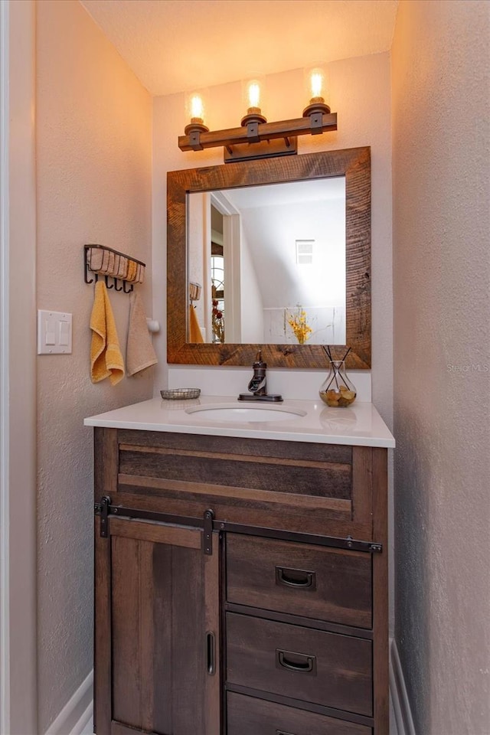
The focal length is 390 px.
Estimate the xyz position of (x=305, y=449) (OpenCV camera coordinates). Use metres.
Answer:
(0.15, 0.21, 0.98)

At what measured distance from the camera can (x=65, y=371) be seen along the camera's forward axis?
1.22 m

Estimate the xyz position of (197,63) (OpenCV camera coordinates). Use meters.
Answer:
(-0.18, -1.17, 1.51)

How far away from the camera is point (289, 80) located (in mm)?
1561

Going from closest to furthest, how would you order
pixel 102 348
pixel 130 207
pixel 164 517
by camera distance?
1. pixel 164 517
2. pixel 102 348
3. pixel 130 207

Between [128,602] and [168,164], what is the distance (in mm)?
1659

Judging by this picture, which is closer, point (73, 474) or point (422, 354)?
point (422, 354)

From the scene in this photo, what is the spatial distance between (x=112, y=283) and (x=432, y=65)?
1131mm

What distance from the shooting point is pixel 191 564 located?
1068mm

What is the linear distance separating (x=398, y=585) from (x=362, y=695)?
0.54 m

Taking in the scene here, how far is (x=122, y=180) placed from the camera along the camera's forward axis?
151 centimetres

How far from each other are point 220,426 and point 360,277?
821mm

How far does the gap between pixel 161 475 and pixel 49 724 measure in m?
0.79

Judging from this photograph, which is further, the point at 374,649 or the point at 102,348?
the point at 102,348

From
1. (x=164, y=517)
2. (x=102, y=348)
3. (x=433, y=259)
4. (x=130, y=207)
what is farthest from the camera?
(x=130, y=207)

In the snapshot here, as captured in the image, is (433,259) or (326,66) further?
(326,66)

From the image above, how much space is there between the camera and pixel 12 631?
1.01 metres

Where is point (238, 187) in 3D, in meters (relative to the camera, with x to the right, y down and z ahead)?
(-0.03, -0.74, 1.61)

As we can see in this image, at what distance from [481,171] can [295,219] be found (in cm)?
100

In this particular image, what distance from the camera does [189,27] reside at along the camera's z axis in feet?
4.43

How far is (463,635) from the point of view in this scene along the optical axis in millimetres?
699

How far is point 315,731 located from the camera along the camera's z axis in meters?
0.97

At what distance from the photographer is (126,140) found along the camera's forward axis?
1.53 metres
